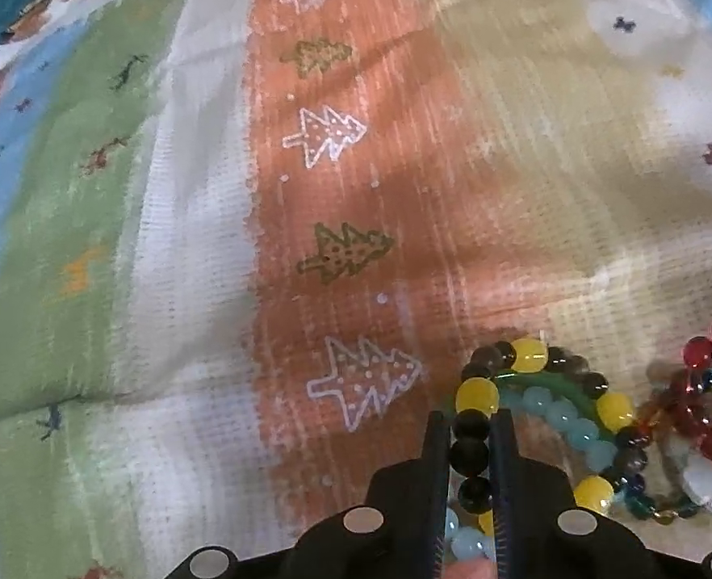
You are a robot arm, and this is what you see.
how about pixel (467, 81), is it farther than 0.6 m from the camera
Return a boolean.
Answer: false
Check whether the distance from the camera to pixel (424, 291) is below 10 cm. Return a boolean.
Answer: false
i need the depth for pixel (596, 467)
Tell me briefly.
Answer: The distance between the lens and pixel (596, 467) is 14.7 cm.
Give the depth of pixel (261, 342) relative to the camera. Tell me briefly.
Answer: The camera sees pixel (261, 342) at a depth of 18.9 cm.
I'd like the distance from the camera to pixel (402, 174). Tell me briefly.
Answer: Looking through the camera, pixel (402, 174) is about 22.6 cm away.
